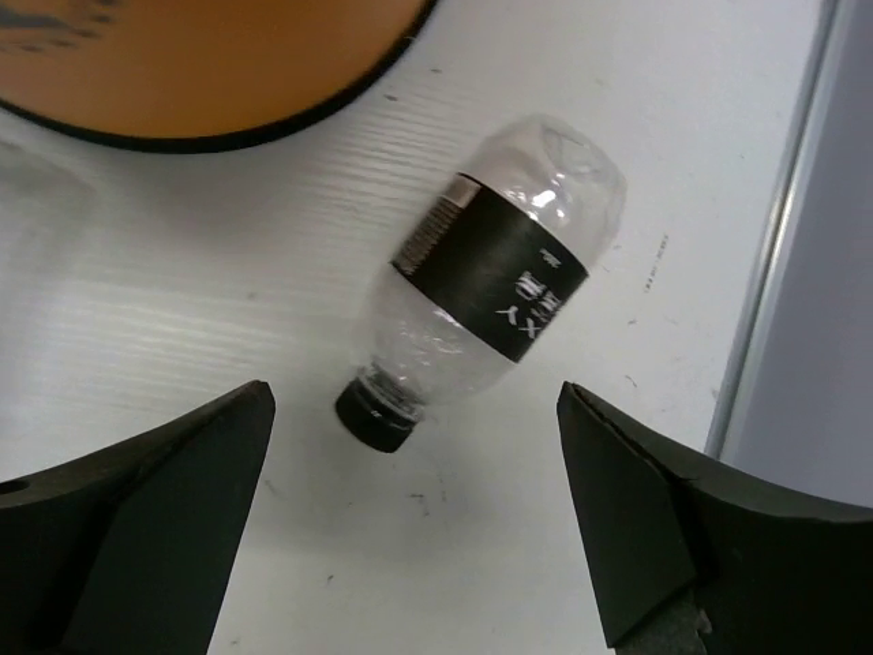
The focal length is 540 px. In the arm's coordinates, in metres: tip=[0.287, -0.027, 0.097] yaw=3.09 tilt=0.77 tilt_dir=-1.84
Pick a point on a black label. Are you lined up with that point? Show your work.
Black label: at (480, 258)
Going straight down, the gripper lands at: (393, 362)
Offset right in the image ≈ 0.027 m
Offset up in the image ≈ 0.037 m
Image right, in the arm's axes = (cos(yaw), sin(yaw)) = (cos(3.09), sin(3.09)) = (-0.999, 0.052)
Image up, in the arm's axes = (-sin(yaw), cos(yaw)) = (-0.052, -0.999)
Move = offset right × image right + offset up × image up = 0.027 × (-0.999, 0.052) + 0.037 × (-0.052, -0.999) = (-0.029, -0.036) m
New position = tip + move = (0.287, -0.027) + (-0.029, -0.036) = (0.258, -0.063) m
Distance to move = √((-0.029)² + (-0.036)²) = 0.046 m
Lined up (within 0.02 m)? 0.046 ≥ 0.02, so no
